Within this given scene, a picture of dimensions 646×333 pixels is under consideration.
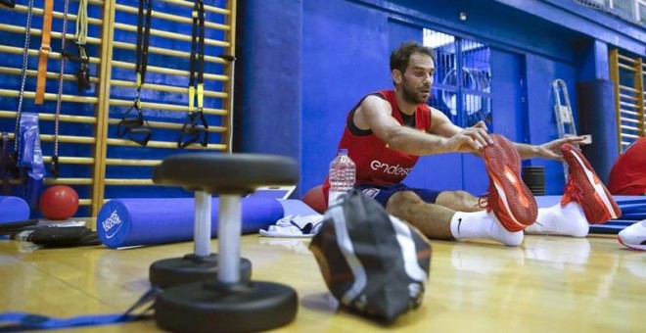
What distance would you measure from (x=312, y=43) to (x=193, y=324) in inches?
143

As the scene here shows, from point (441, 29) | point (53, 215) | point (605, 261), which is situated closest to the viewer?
point (605, 261)

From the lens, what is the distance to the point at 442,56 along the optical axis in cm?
514

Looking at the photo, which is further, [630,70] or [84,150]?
[630,70]

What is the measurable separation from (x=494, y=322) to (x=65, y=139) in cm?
302

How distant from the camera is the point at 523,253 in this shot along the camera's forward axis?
5.18 ft

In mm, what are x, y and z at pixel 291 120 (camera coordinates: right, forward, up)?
(-247, 3564, 354)

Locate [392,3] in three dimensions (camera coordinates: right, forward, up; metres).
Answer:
(0.70, 4.61, 1.64)

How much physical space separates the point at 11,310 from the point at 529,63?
637 cm

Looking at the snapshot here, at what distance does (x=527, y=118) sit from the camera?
5.95 meters

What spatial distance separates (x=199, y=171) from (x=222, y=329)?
0.22 metres

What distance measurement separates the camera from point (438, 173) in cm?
485

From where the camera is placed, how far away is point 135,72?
3.32 metres

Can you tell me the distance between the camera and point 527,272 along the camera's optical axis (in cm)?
119

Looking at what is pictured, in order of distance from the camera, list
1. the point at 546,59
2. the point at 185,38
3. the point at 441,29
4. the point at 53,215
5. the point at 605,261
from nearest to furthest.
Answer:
1. the point at 605,261
2. the point at 53,215
3. the point at 185,38
4. the point at 441,29
5. the point at 546,59

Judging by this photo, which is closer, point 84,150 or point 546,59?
point 84,150

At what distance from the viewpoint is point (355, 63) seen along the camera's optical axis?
4266 millimetres

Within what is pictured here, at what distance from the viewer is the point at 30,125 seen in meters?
2.83

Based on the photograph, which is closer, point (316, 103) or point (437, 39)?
point (316, 103)

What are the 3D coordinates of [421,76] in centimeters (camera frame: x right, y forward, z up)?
(50, 232, 45)

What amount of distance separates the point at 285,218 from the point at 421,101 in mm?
927

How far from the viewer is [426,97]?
2334 millimetres

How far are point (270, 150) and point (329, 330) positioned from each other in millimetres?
2811
